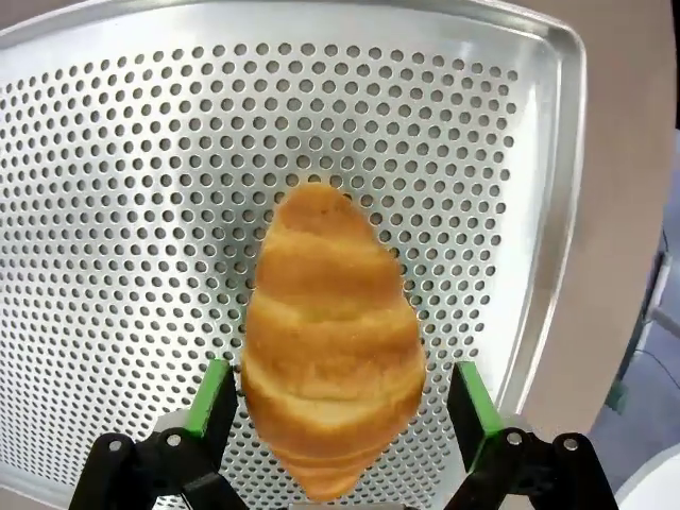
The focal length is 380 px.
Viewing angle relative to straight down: 19 deg
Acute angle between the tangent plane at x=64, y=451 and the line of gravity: 90 deg
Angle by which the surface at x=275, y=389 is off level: 34 deg
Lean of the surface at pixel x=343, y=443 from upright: 81 deg
